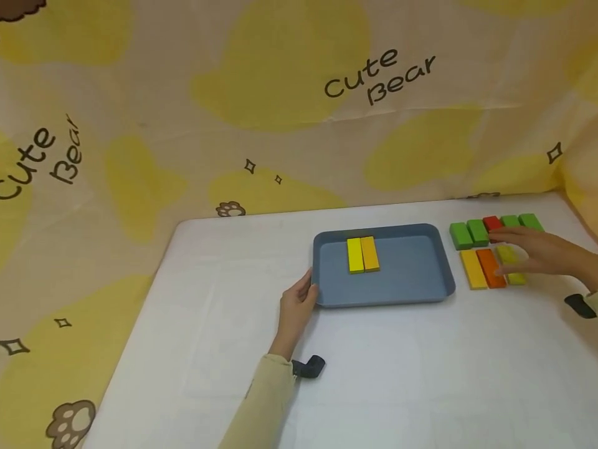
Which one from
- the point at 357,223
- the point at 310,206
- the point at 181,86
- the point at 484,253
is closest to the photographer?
the point at 181,86

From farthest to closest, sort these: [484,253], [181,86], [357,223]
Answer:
1. [357,223]
2. [484,253]
3. [181,86]

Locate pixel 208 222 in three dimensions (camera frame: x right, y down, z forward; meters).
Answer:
(-0.235, -0.006, 0.809)

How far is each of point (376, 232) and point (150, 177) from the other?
1.678 ft

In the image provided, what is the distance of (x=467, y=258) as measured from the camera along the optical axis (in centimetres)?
57.1

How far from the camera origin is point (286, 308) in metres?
0.536

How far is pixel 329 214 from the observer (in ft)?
2.447

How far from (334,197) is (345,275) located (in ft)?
0.724

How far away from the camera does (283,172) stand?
665 millimetres

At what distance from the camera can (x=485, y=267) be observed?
550 mm

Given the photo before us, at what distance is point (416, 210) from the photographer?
684 mm

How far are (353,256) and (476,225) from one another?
27.7 centimetres

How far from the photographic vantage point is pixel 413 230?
63.6 centimetres

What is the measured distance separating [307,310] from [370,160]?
0.361m

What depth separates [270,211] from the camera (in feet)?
2.586

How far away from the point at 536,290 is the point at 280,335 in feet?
1.585

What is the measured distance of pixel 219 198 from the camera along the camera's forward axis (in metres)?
0.758

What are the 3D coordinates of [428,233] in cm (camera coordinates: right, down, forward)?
(28.5, 2.1, 61.9)

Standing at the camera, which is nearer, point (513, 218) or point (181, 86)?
point (181, 86)

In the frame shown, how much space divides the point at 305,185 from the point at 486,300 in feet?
1.510

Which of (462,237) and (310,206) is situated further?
(310,206)

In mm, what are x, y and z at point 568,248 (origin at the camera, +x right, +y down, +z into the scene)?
(413, 41, 407)

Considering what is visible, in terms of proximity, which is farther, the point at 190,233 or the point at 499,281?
the point at 190,233
